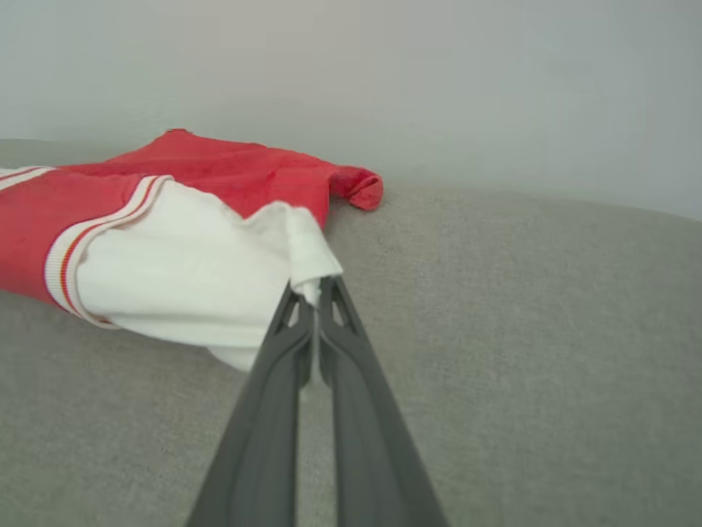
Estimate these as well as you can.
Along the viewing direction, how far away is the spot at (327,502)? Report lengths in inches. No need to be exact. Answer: It's about 7 inches away.
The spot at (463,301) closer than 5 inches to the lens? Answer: No.
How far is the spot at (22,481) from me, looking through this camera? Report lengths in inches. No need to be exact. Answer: I'd say 7 inches.
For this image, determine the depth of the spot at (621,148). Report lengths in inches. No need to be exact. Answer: Close to 18 inches.
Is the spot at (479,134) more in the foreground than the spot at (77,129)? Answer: Yes.
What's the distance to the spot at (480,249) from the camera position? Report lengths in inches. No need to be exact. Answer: Roughly 12 inches from the viewpoint.
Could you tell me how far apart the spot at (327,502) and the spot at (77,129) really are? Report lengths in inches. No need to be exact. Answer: ~31 inches
